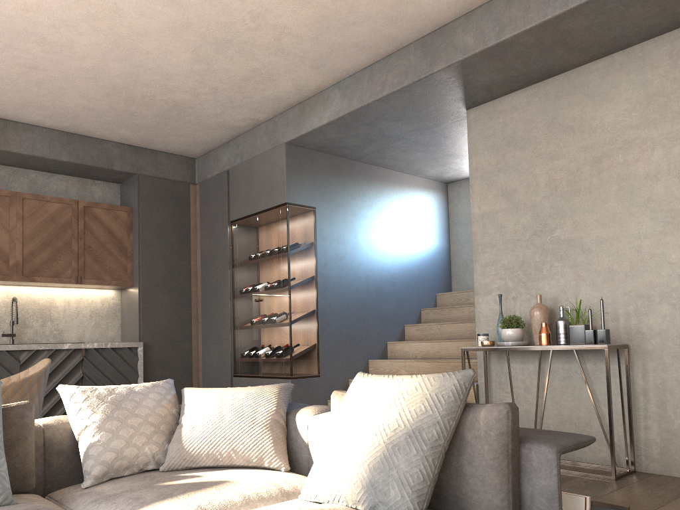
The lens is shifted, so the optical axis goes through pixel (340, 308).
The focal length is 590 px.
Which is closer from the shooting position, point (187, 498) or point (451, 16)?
point (187, 498)

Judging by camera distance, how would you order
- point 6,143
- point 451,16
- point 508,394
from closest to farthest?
point 451,16 → point 508,394 → point 6,143

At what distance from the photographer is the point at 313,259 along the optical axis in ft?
18.3

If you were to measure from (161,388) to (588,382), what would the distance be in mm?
2857

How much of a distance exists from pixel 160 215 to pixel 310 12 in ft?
10.6

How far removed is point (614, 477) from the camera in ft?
11.6

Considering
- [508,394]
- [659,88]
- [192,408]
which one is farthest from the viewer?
[508,394]

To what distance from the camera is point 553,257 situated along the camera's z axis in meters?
4.22

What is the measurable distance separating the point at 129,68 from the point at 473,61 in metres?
2.61

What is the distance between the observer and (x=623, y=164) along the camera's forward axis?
12.6ft

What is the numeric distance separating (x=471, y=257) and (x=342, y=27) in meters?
3.38

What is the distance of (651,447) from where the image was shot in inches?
146

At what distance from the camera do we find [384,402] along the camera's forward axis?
1.83 meters

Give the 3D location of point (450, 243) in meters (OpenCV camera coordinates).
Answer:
(1.32, -0.78, 7.00)

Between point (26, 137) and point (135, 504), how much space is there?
489 centimetres

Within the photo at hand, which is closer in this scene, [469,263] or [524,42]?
[524,42]

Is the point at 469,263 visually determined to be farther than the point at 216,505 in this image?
Yes

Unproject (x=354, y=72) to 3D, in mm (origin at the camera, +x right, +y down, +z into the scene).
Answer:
(115, -1908, 4726)

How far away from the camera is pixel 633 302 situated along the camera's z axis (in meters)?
3.79

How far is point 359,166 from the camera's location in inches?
239

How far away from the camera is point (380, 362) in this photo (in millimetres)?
5859

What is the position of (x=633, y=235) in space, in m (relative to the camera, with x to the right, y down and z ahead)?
(1.90, -0.48, 3.80)

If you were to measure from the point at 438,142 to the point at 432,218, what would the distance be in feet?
4.46
